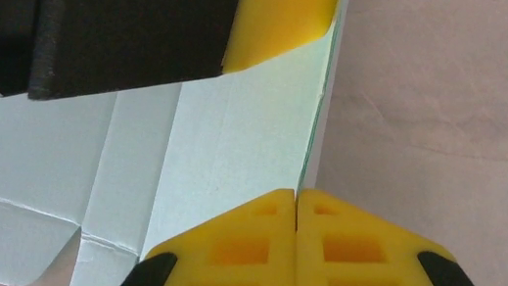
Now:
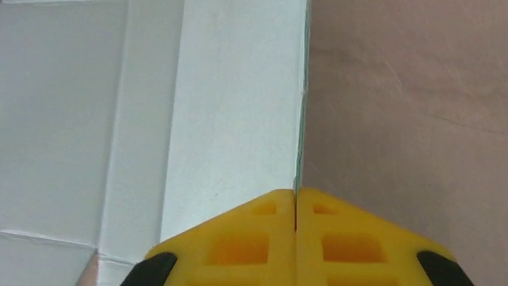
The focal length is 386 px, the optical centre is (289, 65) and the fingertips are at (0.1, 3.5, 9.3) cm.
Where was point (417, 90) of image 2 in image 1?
[398, 122]
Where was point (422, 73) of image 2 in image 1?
[401, 105]
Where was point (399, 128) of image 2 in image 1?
[384, 161]
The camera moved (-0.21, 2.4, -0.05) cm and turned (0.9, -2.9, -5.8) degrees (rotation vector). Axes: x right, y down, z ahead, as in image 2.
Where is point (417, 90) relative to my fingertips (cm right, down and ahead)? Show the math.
Same point in image 1: (398, 122)
Lens distortion: small
Corrected for the turn = (398, 122) rotated by (-0.9, 2.9, 5.8) degrees = (413, 141)
Parallax in y = 141 - 90 = 51 px
Pixels from centre = 141 - 65 = 76 px
Depth = (focal length * move down - pixels from centre * move ahead) / parallax = (386 * 2.4 - 76 * (-0.05)) / 51 = (926.4 - (-3.8)) / 51 = 930.2 / 51 = 18.2 cm
Right of the camera = (x - centre x) * depth / focal length = (417 - 289) * 18.2 / 386 = 6.0 cm
Down from the camera = (y - centre y) * depth / focal length = (90 - 65) * 18.2 / 386 = 1.2 cm
From the fingertips = (right, down, depth) - fingertips = (6.0, 1.2, 18.2) - (0.1, 3.5, 9.3) = (5.9, -2.3, 8.9) cm
Between the fingers? no
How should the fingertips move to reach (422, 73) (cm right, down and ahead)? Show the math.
Same point in image 1: (401, 105)
Lens distortion: small
Corrected for the turn = (401, 105) rotated by (-0.9, 2.9, 5.8) degrees = (418, 124)
Parallax in y = 124 - 73 = 51 px
Pixels from centre = 124 - 65 = 59 px
Depth = (focal length * move down - pixels from centre * move ahead) / parallax = (386 * 2.4 - 59 * (-0.05)) / 51 = (926.4 - (-2.95)) / 51 = 929.35 / 51 = 18.2 cm
Right of the camera = (x - centre x) * depth / focal length = (422 - 289) * 18.2 / 386 = 6.3 cm
Down from the camera = (y - centre y) * depth / focal length = (73 - 65) * 18.2 / 386 = 0.4 cm
From the fingertips = (right, down, depth) - fingertips = (6.3, 0.4, 18.2) - (0.1, 3.5, 9.3) = (6.2, -3.1, 8.9) cm
Between the fingers? no
